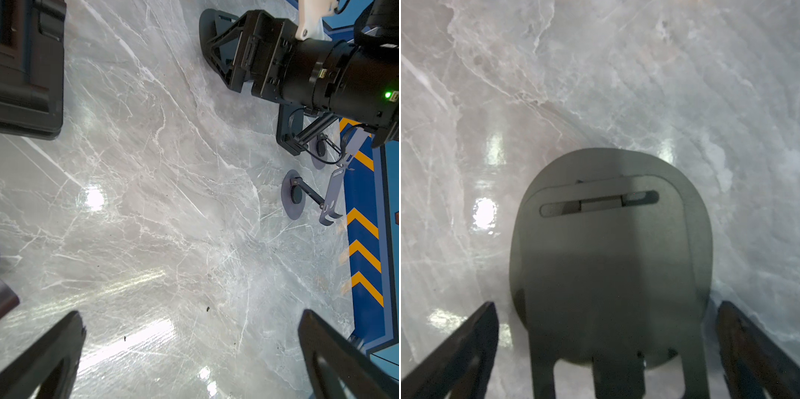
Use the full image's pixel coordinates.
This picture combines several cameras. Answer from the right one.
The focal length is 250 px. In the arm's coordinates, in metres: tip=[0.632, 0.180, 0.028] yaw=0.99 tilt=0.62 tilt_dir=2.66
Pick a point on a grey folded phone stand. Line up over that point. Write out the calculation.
Grey folded phone stand: at (606, 244)
Where the gripper would land: (609, 315)
Gap right in the picture ≈ 0.000 m
Gap up in the picture ≈ 0.026 m
Picture right, in the arm's axes = (cos(yaw), sin(yaw)) = (cos(0.99), sin(0.99)) = (0.549, 0.836)
Picture up, in the arm's axes = (-sin(yaw), cos(yaw)) = (-0.836, 0.549)
Move = gap right · picture right + gap up · picture up = 0.000 · (0.549, 0.836) + 0.026 · (-0.836, 0.549) = (-0.022, 0.014) m
Target = tip + move = (0.632, 0.180) + (-0.022, 0.014) = (0.610, 0.194) m
Distance to move = √((-0.022)² + 0.014²) = 0.026 m
Already lined up (within 0.02 m)? 0.026 ≥ 0.02, so no
